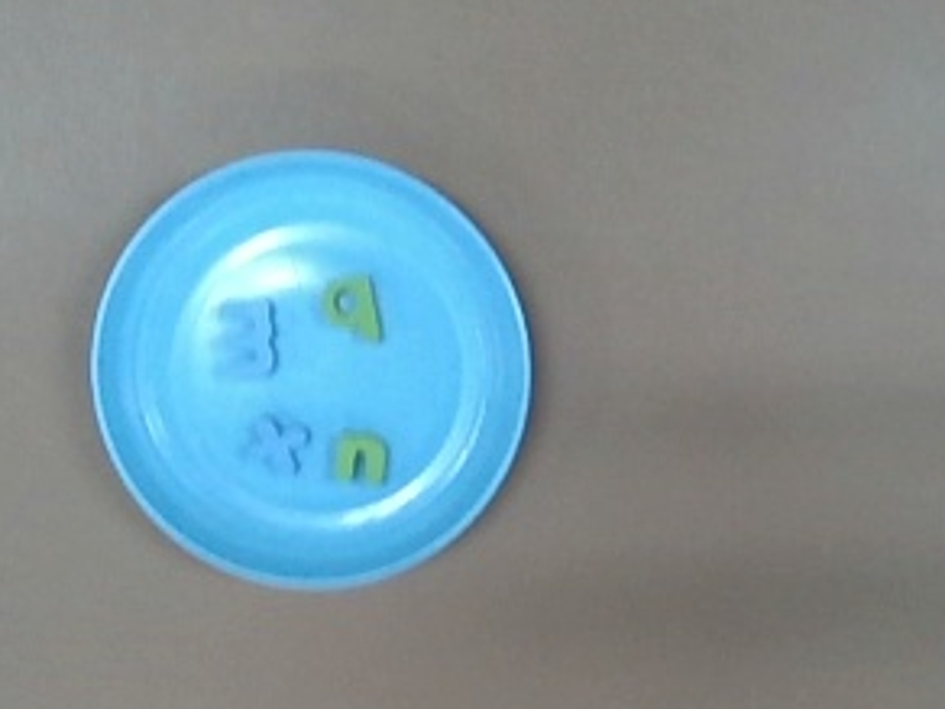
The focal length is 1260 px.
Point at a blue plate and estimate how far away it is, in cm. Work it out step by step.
Location: (309, 357)
Edges: (95, 370), (529, 370)
Apparent size = 529 - 95 = 434 px
Physical size ≈ 19.9 cm
Depth = focal length * physical size / apparent size = 1260 * 19.9 / 434 = 57.8 cm
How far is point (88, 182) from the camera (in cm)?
57.5
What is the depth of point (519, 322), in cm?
57.5
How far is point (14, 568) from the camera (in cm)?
60.6
